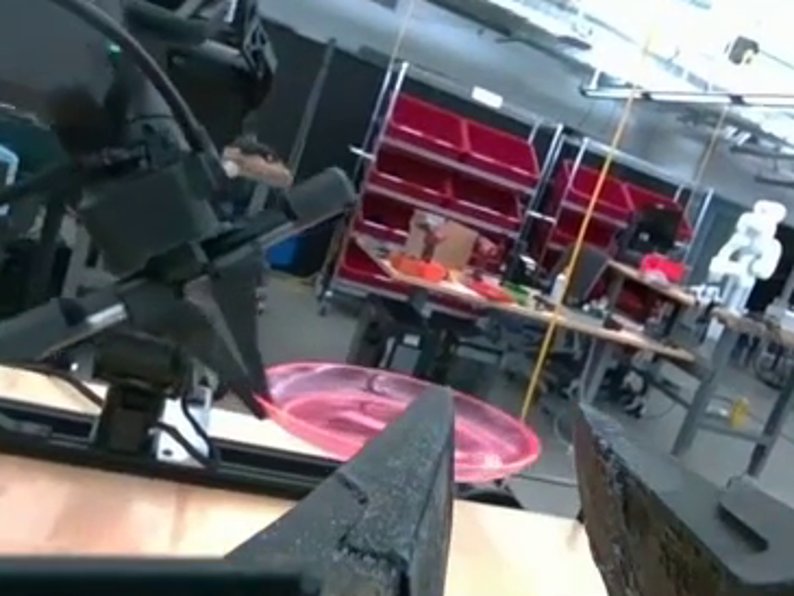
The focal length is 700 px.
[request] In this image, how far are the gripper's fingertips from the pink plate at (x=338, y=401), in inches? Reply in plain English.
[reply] The distance separating the pink plate at (x=338, y=401) from the fingertips is 12.2 in.
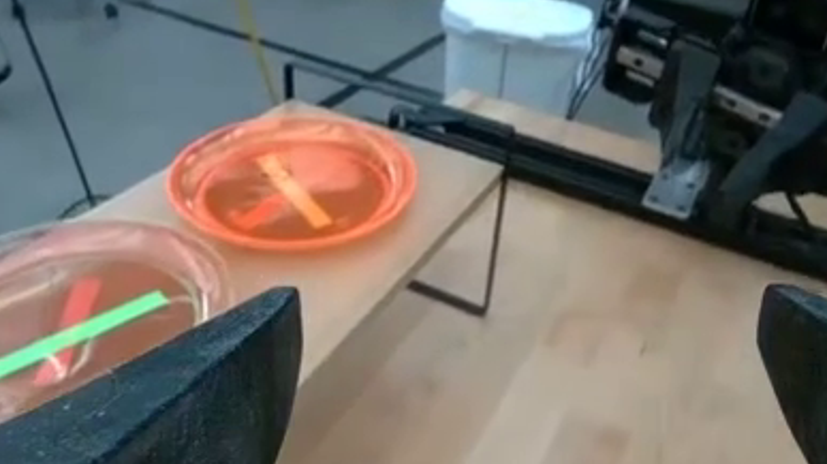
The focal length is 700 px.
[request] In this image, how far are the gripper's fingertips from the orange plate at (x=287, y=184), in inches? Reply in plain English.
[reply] The distance separating the orange plate at (x=287, y=184) from the fingertips is 14.7 in.
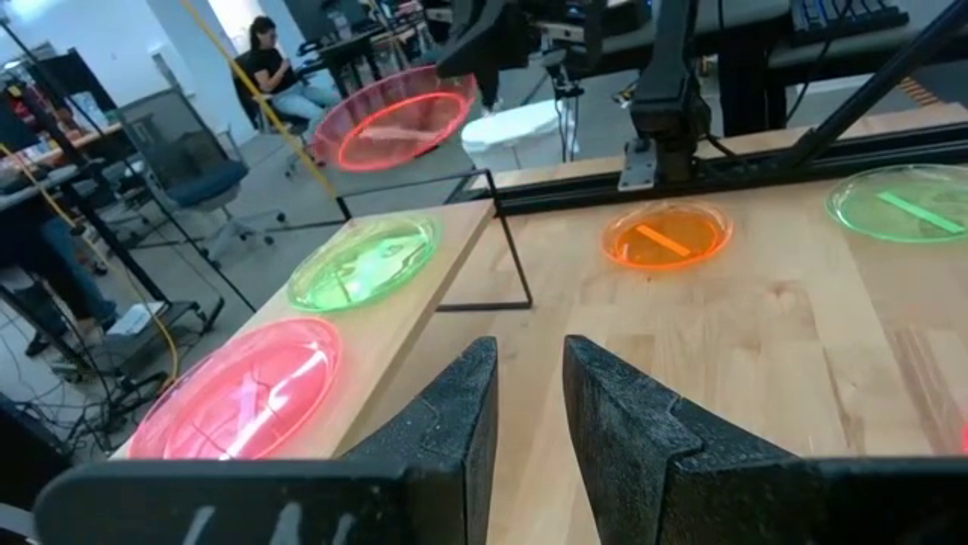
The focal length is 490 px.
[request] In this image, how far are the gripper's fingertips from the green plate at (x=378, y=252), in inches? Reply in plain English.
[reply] The distance separating the green plate at (x=378, y=252) from the fingertips is 15.8 in.
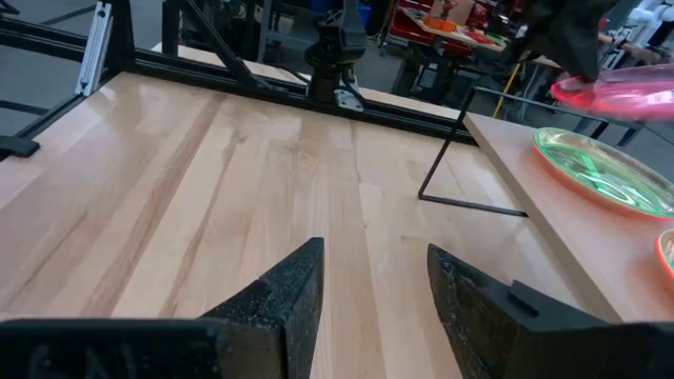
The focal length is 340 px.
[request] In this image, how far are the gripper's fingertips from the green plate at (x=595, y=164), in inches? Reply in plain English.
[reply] The distance separating the green plate at (x=595, y=164) from the fingertips is 15.2 in.
